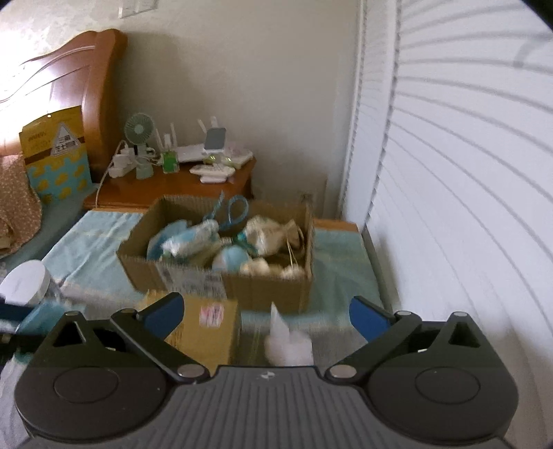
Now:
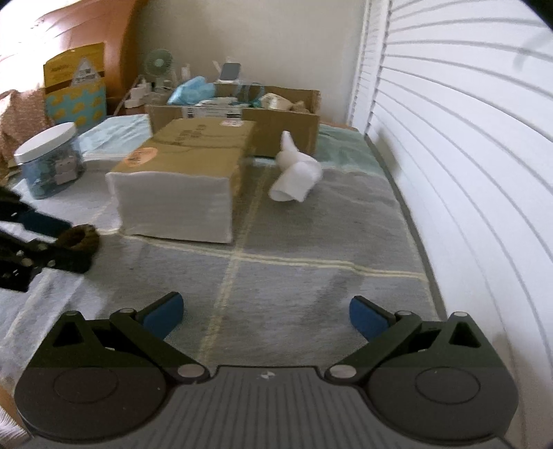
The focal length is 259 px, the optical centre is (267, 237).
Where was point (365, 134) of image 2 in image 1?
[364, 227]
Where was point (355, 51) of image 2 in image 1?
[349, 102]
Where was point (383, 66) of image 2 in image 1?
[386, 151]
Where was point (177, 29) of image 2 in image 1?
[158, 84]
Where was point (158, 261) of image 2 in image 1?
out of view
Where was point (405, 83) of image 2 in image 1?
[415, 199]
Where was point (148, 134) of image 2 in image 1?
hidden
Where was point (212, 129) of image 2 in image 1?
[189, 334]
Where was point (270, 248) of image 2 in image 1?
out of view
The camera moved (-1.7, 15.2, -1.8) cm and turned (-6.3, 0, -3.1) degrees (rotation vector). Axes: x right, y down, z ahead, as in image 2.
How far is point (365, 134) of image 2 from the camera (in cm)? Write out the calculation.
In image 1: (364, 227)
Lens distortion: too large to triangulate
Depth ≈ 48.1 cm
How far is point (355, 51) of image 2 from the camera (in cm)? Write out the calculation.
In image 1: (349, 102)
Lens distortion: too large to triangulate
Depth ≈ 72.0 cm
